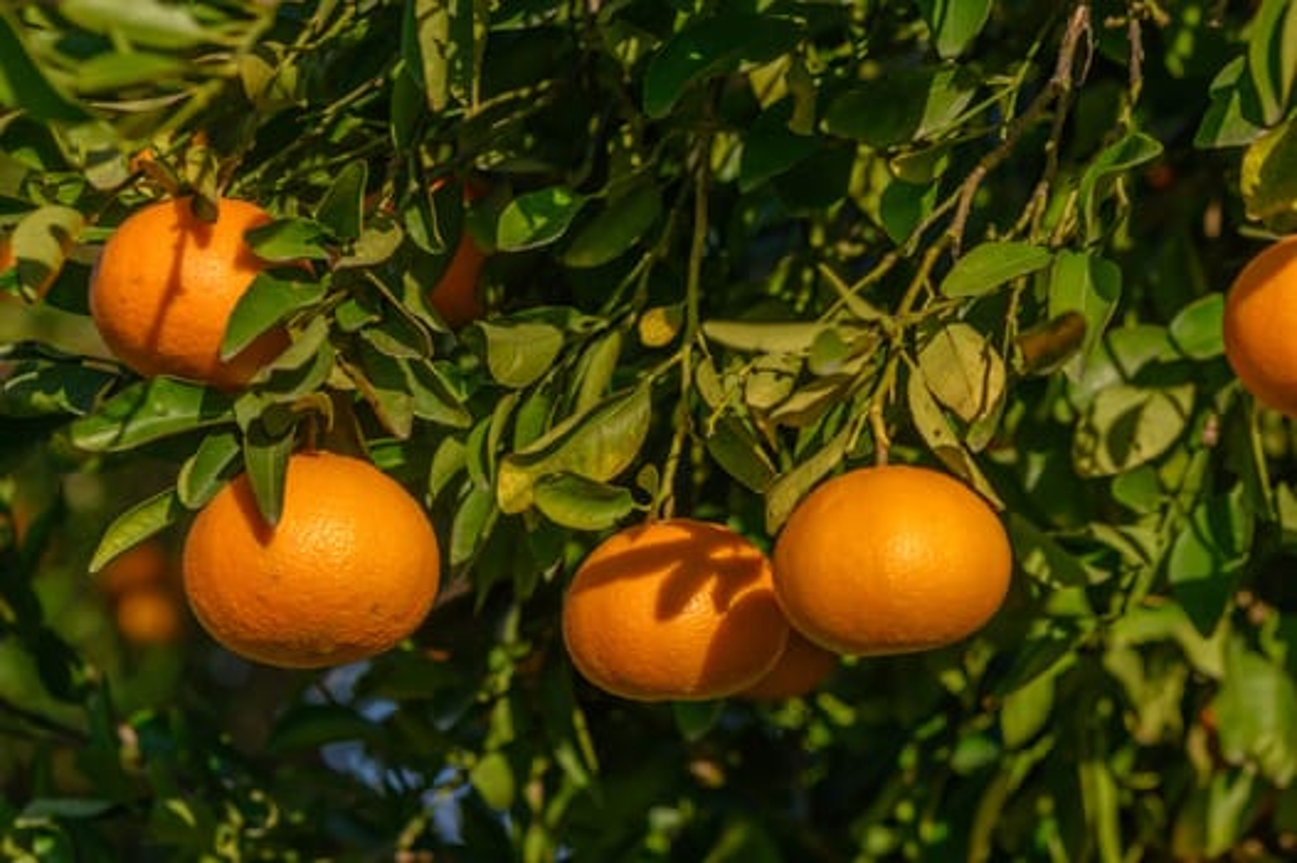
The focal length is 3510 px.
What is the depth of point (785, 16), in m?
1.038
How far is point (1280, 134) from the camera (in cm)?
96.1
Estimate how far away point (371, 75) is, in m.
1.096
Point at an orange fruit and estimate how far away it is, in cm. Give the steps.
Position in the image: (314, 565)
Endpoints: (186, 585), (437, 546)
Span in the image = √((437 − 186)² + (585 − 546)²) = 254 px
Physical span ≈ 7.1 cm
Depth = focal length × physical span / span in the image = 3510 × 7.1 / 254 = 98.1 cm
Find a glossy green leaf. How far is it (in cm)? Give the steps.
Position in the image: (149, 415)
Endpoints: (72, 432), (228, 398)
Span in the image = √((228 − 72)² + (432 − 398)²) = 160 px
Physical span ≈ 4.5 cm
Depth = focal length × physical span / span in the image = 3510 × 4.5 / 160 = 98.7 cm
